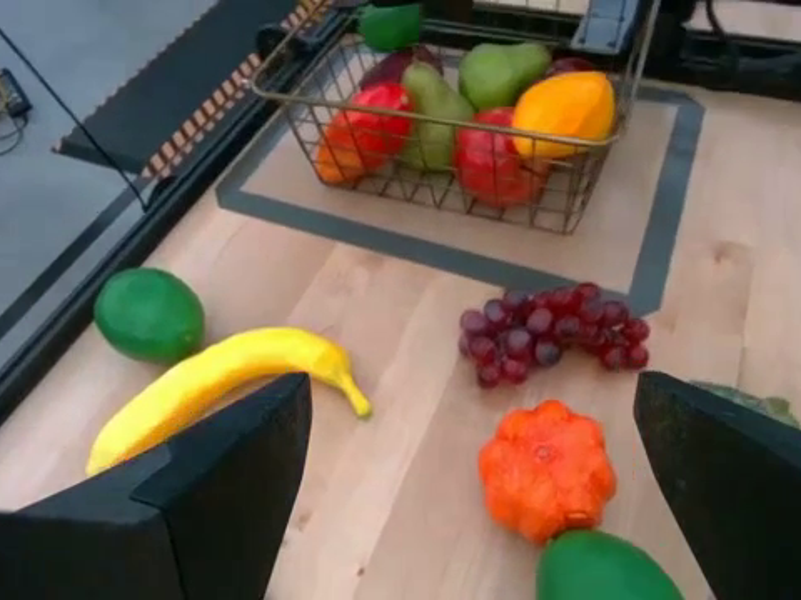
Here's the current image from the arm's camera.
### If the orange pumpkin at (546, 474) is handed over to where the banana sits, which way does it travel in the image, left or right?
left

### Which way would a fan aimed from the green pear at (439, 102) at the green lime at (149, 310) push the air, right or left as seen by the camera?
left

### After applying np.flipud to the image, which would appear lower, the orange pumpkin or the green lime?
the green lime

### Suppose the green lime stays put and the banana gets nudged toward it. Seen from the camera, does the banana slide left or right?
left

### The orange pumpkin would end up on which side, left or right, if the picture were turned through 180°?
left

